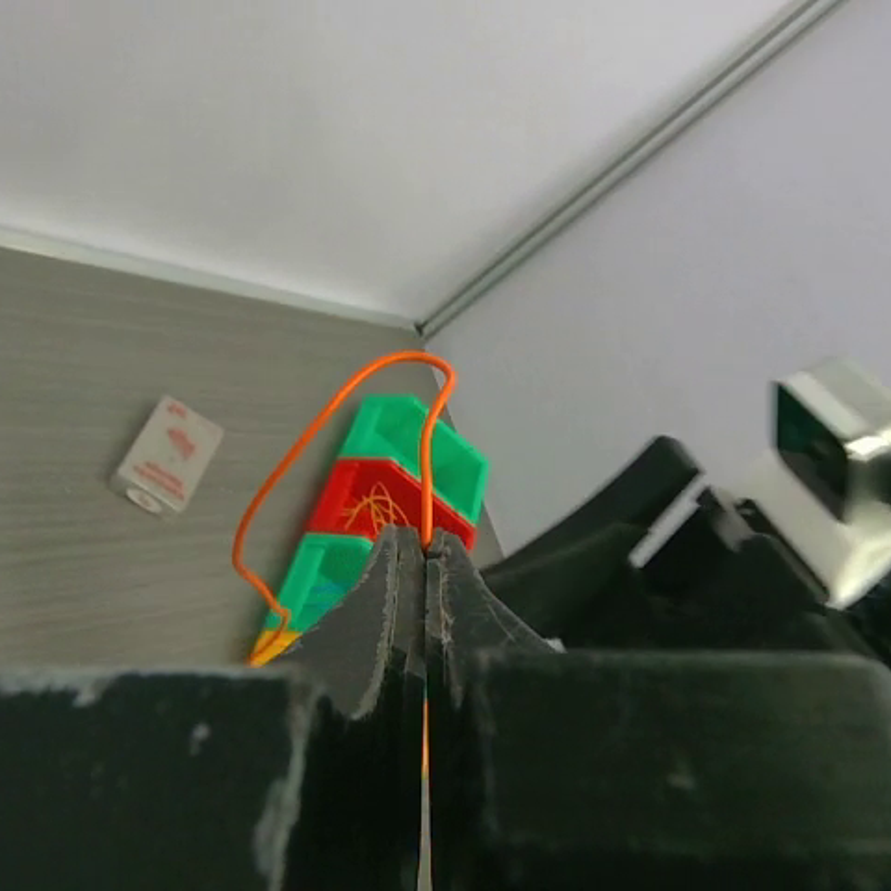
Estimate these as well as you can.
Is the 4.1 centimetres finger gap wide enough to fit the small card? (yes/no) No.
Please state how far the red bin @ x=374, y=500 has to travel left/right, up/down and forward/back, in directions relative to the camera, to get to the small card @ x=167, y=450. Roughly is fine. Left by 18 centimetres / up by 6 centimetres / back by 15 centimetres.
